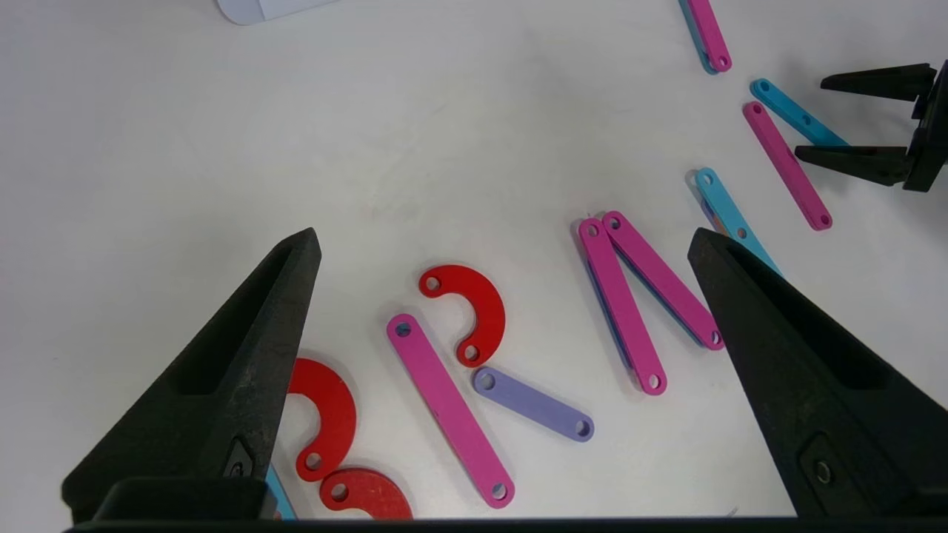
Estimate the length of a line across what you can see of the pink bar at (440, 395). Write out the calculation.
Actual span ≈ 13.0 cm
Opposite edges: (394, 317), (506, 505)
Span in the image = √((506 − 394)² + (505 − 317)²) = 219 px
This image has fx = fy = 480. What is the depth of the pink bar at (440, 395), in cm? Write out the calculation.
Distance = focal length × actual span ÷ span in the image = 480 × 13.0 ÷ 219 = 28.5 cm
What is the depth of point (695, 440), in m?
0.331
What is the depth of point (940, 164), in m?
0.354
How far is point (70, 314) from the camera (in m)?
0.259
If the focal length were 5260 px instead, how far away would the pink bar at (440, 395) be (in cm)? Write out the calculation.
Distance = focal length × actual span ÷ span in the image = 5260 × 13.0 ÷ 219 = 312.2 cm
